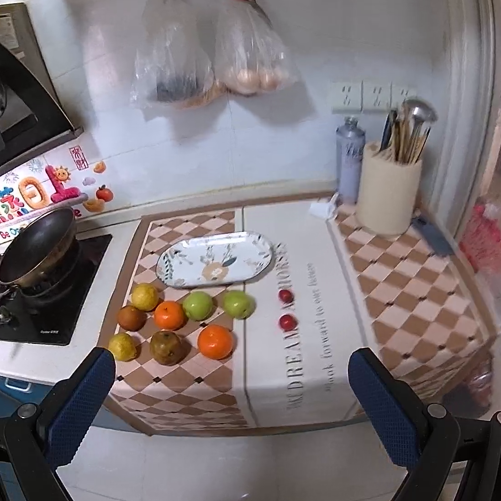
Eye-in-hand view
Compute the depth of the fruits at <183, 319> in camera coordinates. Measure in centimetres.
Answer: 56.1 centimetres
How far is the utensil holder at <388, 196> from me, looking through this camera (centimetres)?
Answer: 56.0 centimetres
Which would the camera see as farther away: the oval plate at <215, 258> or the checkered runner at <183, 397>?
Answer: The oval plate
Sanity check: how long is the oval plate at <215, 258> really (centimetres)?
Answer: 28.4 centimetres
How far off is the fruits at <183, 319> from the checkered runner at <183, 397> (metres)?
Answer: 0.157 metres
